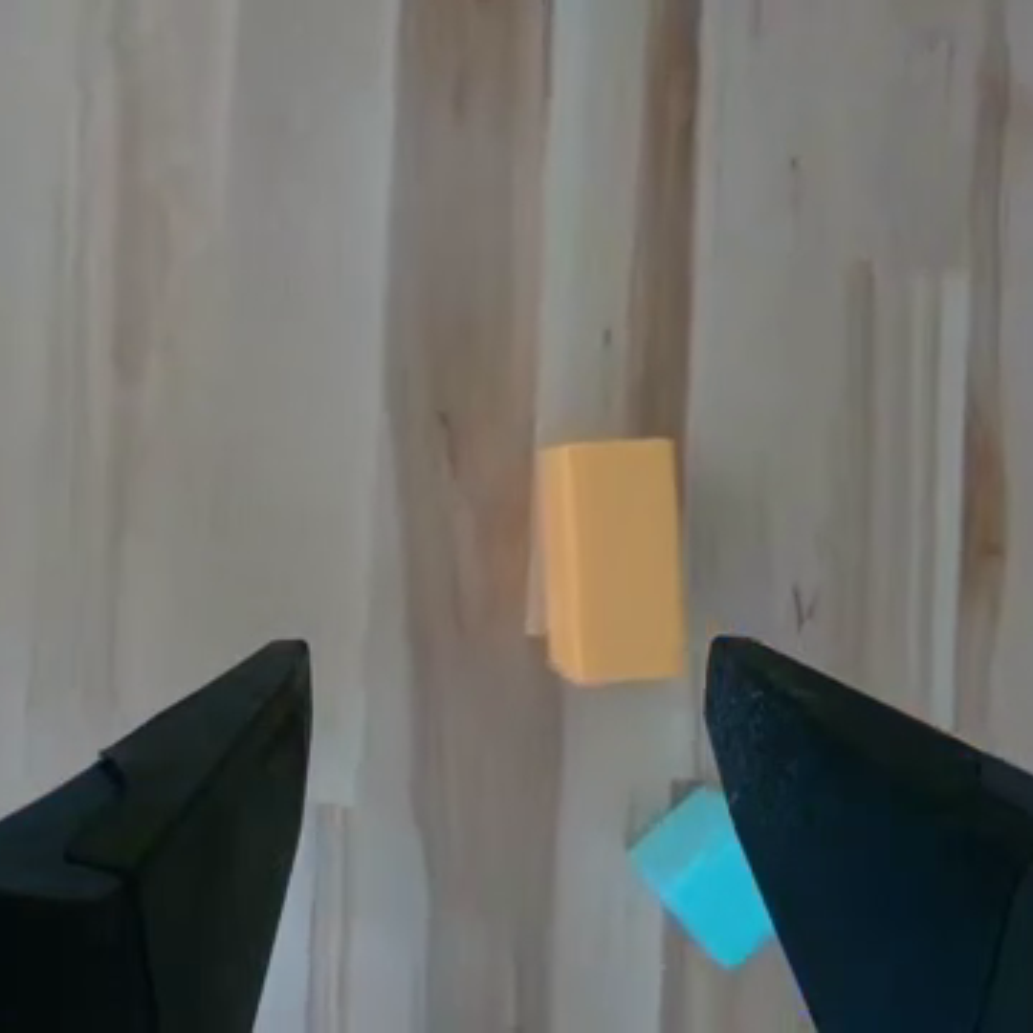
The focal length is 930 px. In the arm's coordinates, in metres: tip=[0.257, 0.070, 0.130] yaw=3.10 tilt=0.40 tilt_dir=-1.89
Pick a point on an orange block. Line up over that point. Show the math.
Orange block: at (606, 477)
Where the gripper would land: (415, 614)
Gap right in the image ≈ 0.046 m
Gap up in the image ≈ 0.035 m
Image right, in the arm's axes = (cos(yaw), sin(yaw)) = (cos(3.10), sin(3.10)) = (-0.999, 0.042)
Image up, in the arm's axes = (-sin(yaw), cos(yaw)) = (-0.042, -0.999)
Move = gap right * image right + gap up * image up = 0.046 * (-0.999, 0.042) + 0.035 * (-0.042, -0.999) = (-0.047, -0.033) m
Target = tip + move = (0.257, 0.070) + (-0.047, -0.033) = (0.210, 0.037) m
Length of the move = sqrt((-0.047)^2 + (-0.033)^2) = 0.057 m
Lined up to begin with (within 0.02 m)? 0.057 >= 0.02, so no
